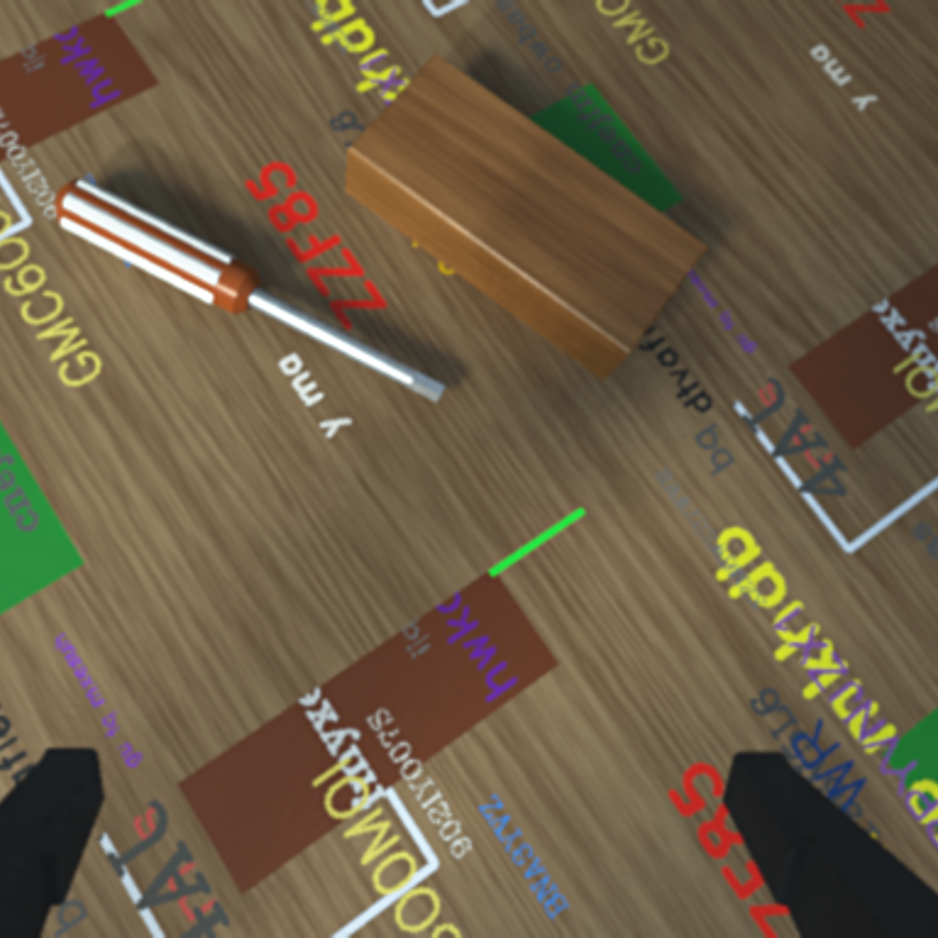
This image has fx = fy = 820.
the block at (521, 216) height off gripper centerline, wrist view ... up: 7.0 cm
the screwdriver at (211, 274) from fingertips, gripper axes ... left: 5.4 cm; up: 5.5 cm; forward: 14.7 cm
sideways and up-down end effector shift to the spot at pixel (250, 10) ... left: 4.8 cm; up: 13.3 cm
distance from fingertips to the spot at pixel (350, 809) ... 10.8 cm
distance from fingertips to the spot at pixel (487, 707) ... 11.0 cm
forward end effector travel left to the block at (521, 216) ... 15.6 cm
